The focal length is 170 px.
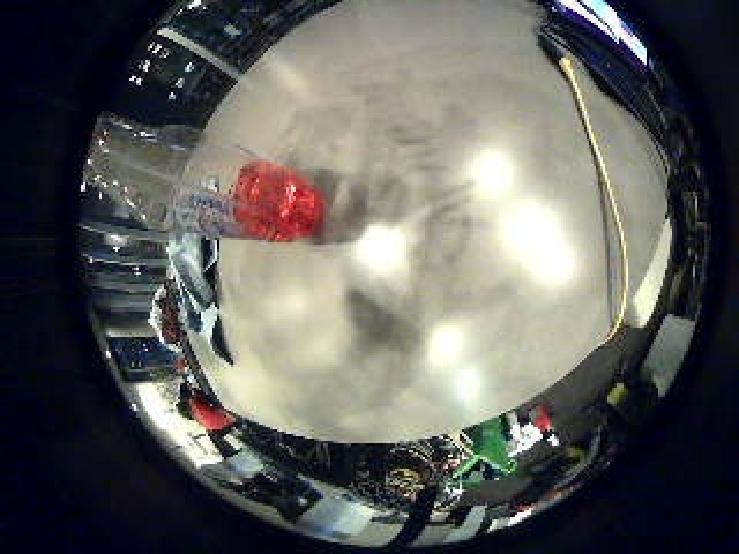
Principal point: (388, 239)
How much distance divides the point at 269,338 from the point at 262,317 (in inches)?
1.09

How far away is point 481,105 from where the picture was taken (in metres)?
0.126

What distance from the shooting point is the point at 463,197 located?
0.407 ft

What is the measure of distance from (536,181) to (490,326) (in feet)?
0.388

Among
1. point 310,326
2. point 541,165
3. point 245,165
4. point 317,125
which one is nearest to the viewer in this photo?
point 245,165

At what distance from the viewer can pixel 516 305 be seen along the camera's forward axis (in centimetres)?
10.5

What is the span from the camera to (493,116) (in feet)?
0.402

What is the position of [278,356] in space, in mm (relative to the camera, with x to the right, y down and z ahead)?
(-143, 154, 158)

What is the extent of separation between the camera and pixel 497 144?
0.120m

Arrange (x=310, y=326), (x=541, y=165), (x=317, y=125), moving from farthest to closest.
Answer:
(x=317, y=125) > (x=310, y=326) > (x=541, y=165)

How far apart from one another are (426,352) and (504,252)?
0.318ft

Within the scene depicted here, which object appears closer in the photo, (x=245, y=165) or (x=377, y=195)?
(x=245, y=165)

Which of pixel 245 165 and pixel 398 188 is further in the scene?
pixel 398 188

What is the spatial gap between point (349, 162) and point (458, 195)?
10.1 centimetres

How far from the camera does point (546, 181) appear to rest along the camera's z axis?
0.107 m

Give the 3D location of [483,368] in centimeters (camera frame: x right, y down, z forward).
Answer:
(7.2, 10.8, 10.5)

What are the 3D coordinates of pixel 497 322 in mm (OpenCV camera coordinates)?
(77, 67, 108)

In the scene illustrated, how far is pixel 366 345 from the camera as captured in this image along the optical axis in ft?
0.433

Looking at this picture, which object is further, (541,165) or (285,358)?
(285,358)

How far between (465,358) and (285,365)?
0.204 m

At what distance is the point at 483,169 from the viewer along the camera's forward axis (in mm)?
122

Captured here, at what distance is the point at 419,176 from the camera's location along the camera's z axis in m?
0.135

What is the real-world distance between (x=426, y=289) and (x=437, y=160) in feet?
0.334
